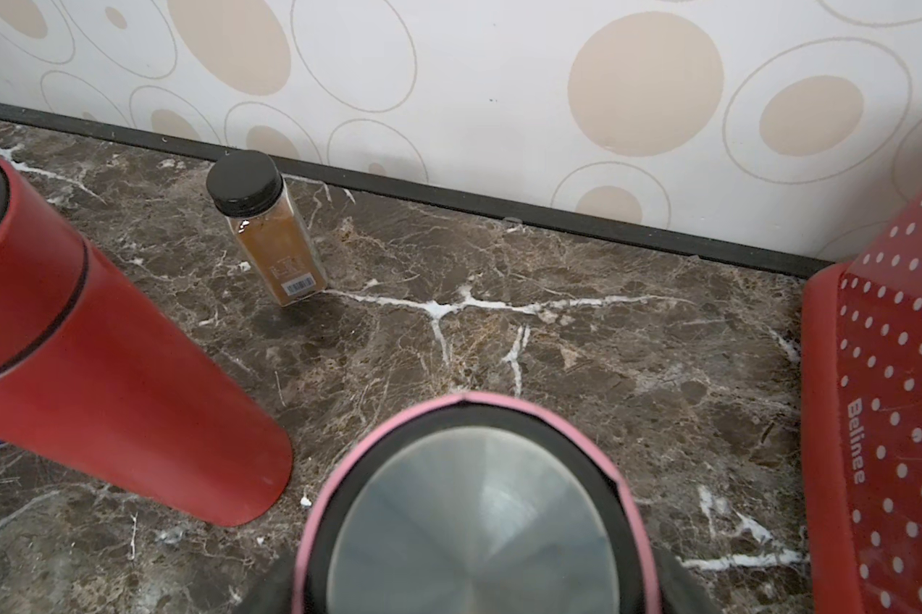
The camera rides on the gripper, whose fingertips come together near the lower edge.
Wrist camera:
How much reach is still needed along the approach axis to get level with the small spice jar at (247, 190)? Measure in cm.

22.8

What lateral correction lines the TCP up with the small spice jar? Measure in cm. Use signs: + is right.

-14.0

My hand camera: how far up or down to the small spice jar from my aim? Measure in cm. Count up as positive.

+1.4

